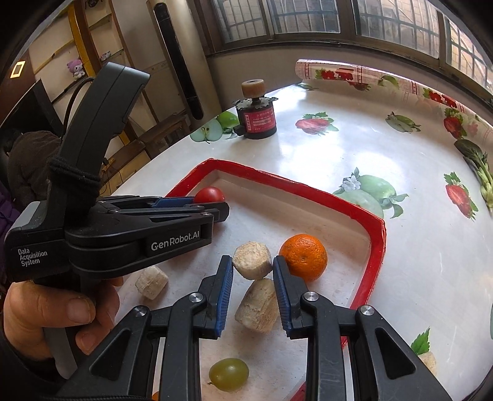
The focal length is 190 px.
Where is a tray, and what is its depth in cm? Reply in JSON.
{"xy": [271, 208], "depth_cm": 19.1}
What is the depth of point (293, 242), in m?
0.130
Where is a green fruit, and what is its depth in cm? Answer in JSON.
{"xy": [228, 373], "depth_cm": 8.9}
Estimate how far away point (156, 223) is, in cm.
8.4
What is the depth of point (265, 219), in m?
0.184
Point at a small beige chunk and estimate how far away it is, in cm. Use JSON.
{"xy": [252, 259], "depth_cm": 11.4}
